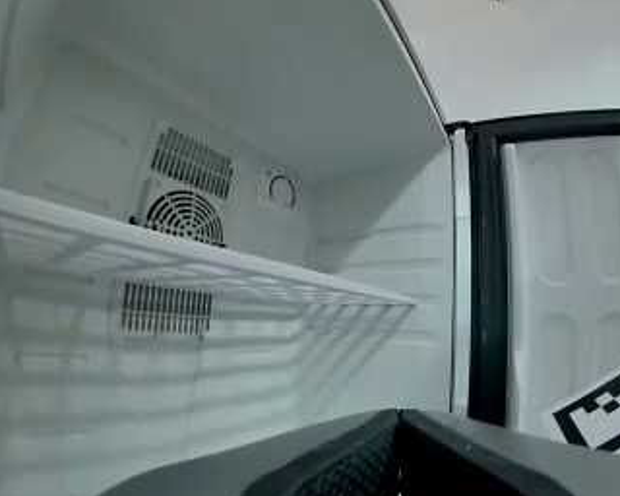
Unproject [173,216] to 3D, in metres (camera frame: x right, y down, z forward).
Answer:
(-0.134, -0.032, 0.291)

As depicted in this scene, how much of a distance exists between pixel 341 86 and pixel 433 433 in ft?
0.975

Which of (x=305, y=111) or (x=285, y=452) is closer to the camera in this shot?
(x=285, y=452)

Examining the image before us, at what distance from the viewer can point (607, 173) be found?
8.19 inches

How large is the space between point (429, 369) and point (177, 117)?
14.70 inches

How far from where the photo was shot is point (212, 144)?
328 millimetres

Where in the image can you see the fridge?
(66, 68)

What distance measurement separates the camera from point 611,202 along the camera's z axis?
20.0cm

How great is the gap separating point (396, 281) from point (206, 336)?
0.704 ft

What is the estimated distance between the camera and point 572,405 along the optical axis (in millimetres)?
108

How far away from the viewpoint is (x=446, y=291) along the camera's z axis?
0.285 metres

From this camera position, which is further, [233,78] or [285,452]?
[233,78]

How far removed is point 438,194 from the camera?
317 mm

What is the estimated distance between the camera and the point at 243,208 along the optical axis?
0.353 meters

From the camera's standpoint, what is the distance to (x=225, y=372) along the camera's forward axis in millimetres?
313

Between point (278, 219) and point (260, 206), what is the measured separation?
3.1 centimetres

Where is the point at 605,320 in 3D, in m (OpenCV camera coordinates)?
(0.276, 0.067, 0.181)
